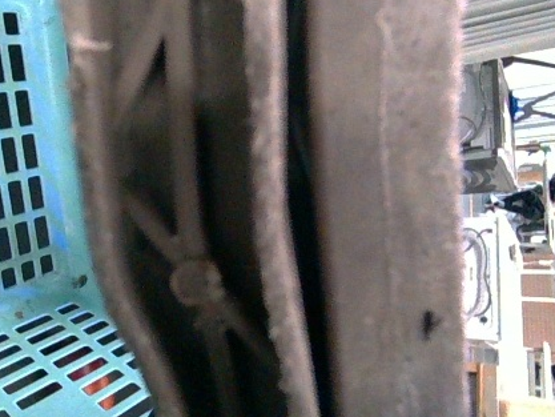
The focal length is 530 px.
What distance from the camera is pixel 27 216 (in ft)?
0.506

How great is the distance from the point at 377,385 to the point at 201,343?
0.019 m

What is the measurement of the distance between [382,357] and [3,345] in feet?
0.406

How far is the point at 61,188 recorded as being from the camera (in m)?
0.161

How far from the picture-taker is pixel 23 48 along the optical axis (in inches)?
5.68

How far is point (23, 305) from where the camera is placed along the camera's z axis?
0.502ft

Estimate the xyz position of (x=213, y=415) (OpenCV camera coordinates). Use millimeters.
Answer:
(-7, 24, 60)

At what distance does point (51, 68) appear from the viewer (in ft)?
0.494

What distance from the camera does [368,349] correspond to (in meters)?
0.054

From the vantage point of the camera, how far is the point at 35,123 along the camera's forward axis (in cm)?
15.1

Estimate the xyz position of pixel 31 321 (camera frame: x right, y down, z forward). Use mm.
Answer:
(-72, 33, 149)

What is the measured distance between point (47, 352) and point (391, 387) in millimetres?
112

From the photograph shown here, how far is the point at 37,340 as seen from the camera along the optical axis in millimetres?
142

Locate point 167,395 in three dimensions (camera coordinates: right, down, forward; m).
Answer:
(-0.013, 0.021, 0.060)

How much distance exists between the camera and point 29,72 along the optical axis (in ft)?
0.482
